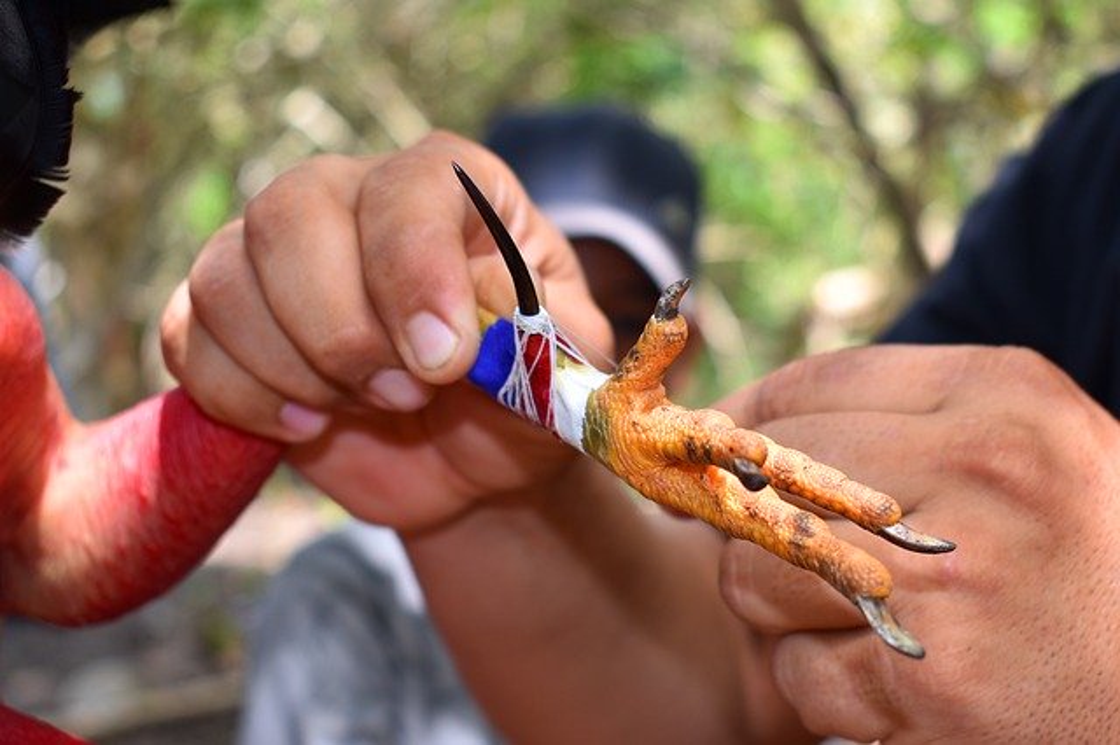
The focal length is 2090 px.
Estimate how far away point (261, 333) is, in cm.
49.9
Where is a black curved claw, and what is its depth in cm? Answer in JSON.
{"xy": [503, 245], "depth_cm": 44.0}
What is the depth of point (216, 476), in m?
0.518
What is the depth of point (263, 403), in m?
0.508
